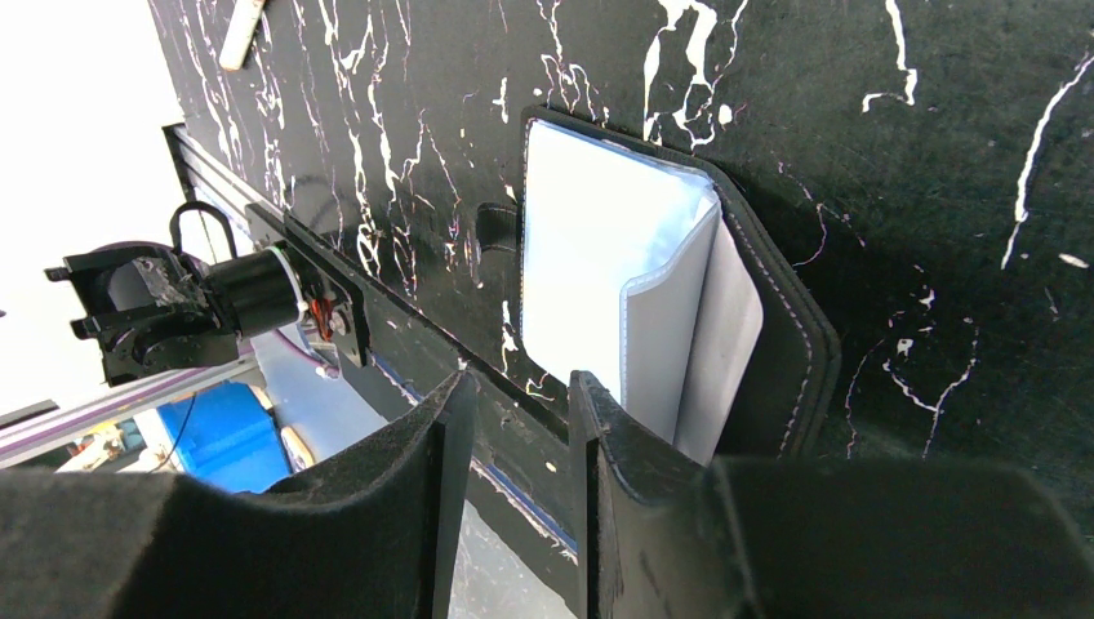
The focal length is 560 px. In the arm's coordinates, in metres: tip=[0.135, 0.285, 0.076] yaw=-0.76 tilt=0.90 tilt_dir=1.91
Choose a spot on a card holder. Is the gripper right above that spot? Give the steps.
Card holder: at (646, 297)
Going straight down, the gripper lands at: (664, 305)
Error right in the picture ≈ 0.010 m (measured in the arm's xy plane; from this camera angle, the point appears left of the landing spot)
Error up in the picture ≈ 0.015 m
Picture right, in the arm's axes = (cos(yaw), sin(yaw)) = (cos(-0.76), sin(-0.76)) = (0.725, -0.689)
Picture up, in the arm's axes = (-sin(yaw), cos(yaw)) = (0.689, 0.725)
Move = error right · picture right + error up · picture up = 0.010 · (0.725, -0.689) + 0.015 · (0.689, 0.725) = (0.018, 0.004) m
New position = tip + move = (0.135, 0.285) + (0.018, 0.004) = (0.153, 0.289) m
Distance to move = √(0.018² + 0.004²) = 0.018 m
Lined up (within 0.02 m)? 0.018 < 0.02, so yes
